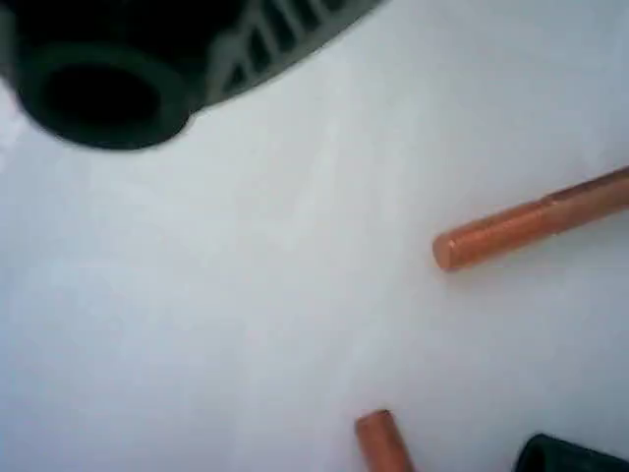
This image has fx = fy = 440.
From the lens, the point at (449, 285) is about 0.23 metres away.
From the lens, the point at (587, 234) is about 0.22 metres away.
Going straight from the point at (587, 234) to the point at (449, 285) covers 0.07 metres.
